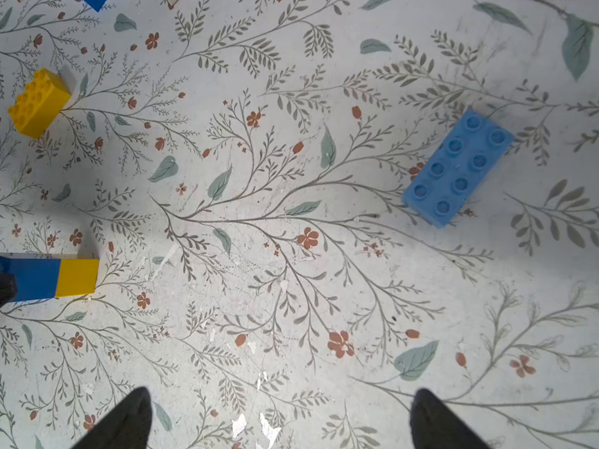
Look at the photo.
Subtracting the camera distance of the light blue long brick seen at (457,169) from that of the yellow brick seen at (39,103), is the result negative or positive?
positive

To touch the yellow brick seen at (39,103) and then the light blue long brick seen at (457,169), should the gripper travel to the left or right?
right

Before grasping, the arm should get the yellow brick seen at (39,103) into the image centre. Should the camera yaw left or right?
left

